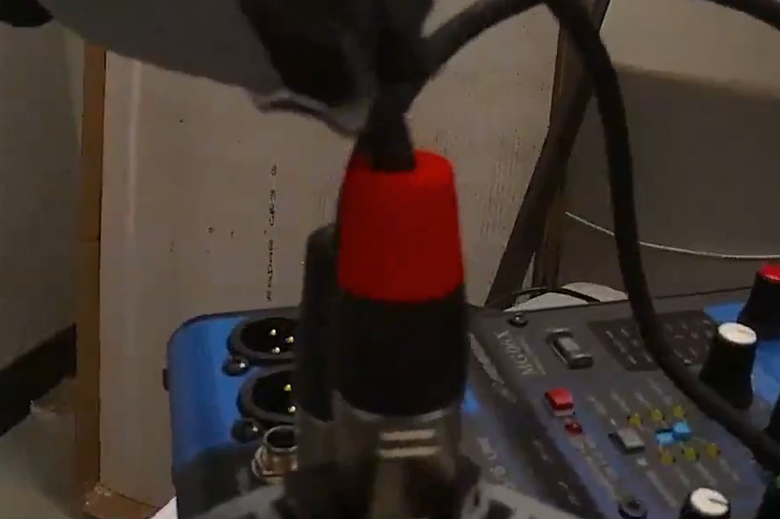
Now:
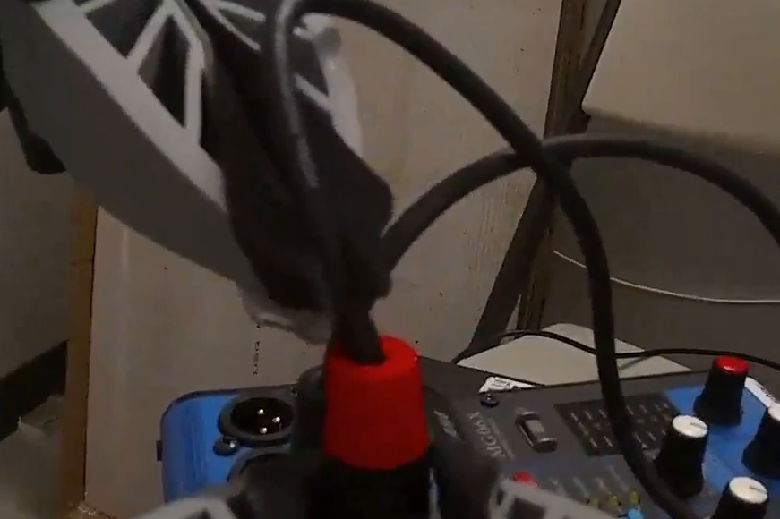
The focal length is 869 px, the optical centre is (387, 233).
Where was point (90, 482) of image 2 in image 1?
[105, 463]
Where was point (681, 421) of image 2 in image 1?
[727, 329]
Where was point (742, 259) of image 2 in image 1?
[759, 213]
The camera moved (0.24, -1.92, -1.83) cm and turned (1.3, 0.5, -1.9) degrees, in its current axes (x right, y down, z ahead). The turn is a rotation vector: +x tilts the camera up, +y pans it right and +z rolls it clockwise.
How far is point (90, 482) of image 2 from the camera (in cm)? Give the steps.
In image 1: (105, 463)
Lens distortion: small
With the camera's turn undone = (105, 463) rotated by (-1.3, -0.5, 1.9) degrees = (87, 475)
Disparity in y = 475 − 482 = -7 px, too small to triangulate
Depth by eye ≈ 123.0 cm
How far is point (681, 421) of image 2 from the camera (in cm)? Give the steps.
In image 1: (727, 329)
Lens distortion: small
With the camera's turn undone = (727, 329) rotated by (-1.3, -0.5, 1.9) degrees = (716, 360)
Disparity in y = 360 − 421 = -61 px
Pixels from centre = 360 − 233 = 127 px
Depth = (focal length × move down − pixels from centre × move ahead) ÷ disparity = (869 × (-1.92) − 127 × (-1.83)) ÷ (-61) = (-1668.48 − (-232.41)) ÷ (-61) = -1436.07 ÷ (-61) = 23.5 cm
